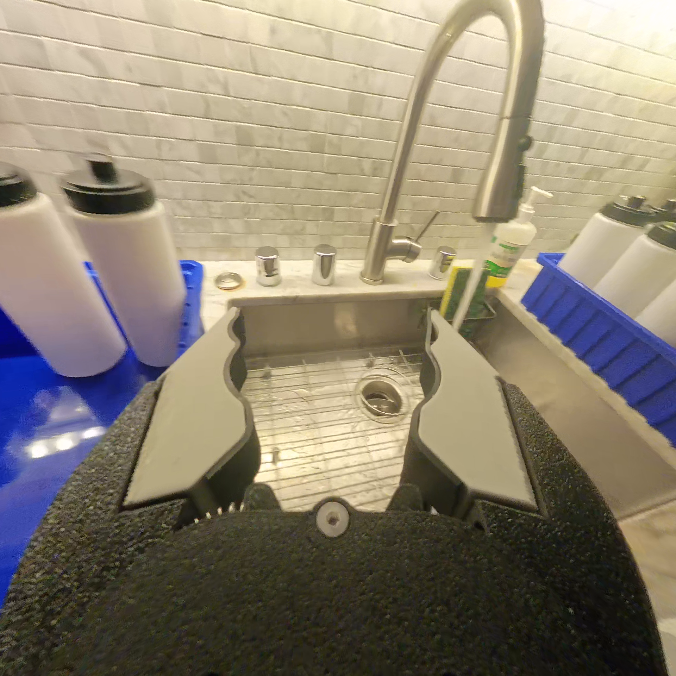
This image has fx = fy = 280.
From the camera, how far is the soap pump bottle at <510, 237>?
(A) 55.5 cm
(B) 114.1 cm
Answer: A
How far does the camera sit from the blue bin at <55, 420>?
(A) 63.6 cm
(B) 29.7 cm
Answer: B
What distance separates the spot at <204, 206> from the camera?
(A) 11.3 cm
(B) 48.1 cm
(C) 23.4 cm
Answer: B
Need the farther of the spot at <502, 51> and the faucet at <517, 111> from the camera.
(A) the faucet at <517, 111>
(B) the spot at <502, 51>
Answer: B
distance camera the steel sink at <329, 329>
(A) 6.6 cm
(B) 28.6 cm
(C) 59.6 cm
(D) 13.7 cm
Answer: C
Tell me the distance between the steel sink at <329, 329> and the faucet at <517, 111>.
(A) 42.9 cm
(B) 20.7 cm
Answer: A
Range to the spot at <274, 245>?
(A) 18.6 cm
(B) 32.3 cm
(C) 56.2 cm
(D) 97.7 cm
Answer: C
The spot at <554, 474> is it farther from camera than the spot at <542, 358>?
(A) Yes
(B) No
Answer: B
